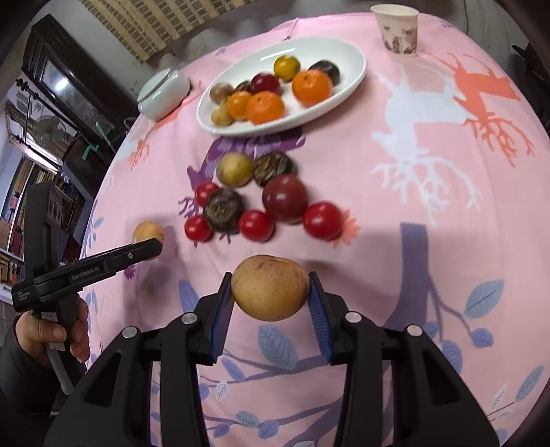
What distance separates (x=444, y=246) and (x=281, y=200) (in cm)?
13.7

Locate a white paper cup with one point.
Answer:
[398,31]

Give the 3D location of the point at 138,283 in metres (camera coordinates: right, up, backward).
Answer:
(-0.187, -0.081, -0.242)

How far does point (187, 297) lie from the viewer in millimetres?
202

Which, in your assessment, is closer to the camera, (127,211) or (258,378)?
(258,378)

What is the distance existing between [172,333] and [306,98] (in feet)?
0.77

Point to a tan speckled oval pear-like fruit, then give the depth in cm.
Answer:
[270, 288], 9.4 cm

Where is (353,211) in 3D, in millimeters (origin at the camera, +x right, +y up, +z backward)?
(67, 11, -165)

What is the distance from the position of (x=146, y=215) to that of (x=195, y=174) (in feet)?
0.36

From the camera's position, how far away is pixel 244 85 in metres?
0.26

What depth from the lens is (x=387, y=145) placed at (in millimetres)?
170

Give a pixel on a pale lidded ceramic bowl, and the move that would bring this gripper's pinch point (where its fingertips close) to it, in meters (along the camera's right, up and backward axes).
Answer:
[163, 92], offset (-0.239, 0.324, -0.218)

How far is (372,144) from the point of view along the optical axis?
178 mm

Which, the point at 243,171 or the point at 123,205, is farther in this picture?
the point at 123,205

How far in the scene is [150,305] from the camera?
22.0 centimetres

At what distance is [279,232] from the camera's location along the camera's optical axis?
18.6cm

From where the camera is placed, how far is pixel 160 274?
229 mm

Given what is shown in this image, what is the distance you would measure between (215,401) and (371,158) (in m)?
0.28

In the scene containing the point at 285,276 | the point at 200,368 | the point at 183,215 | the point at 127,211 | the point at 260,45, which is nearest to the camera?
the point at 285,276

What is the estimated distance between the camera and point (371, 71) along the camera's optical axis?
0.688 feet
